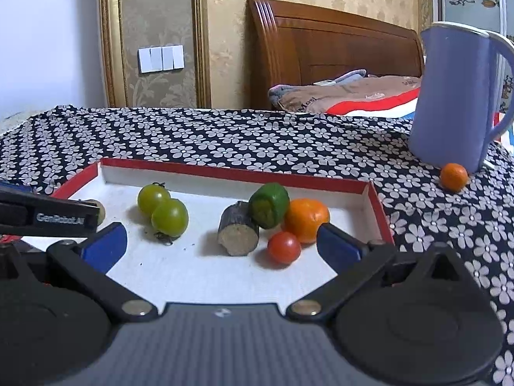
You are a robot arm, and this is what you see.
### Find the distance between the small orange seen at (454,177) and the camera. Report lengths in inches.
That's 11.5 in.

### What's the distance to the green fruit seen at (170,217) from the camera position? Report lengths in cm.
Its depth is about 24.8 cm.

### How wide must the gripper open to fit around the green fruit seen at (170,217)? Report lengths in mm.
Probably around 33 mm.

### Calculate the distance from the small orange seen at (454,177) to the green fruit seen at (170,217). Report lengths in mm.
Somewhere around 360 mm.

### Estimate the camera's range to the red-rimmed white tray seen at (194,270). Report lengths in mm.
Roughly 221 mm from the viewpoint.

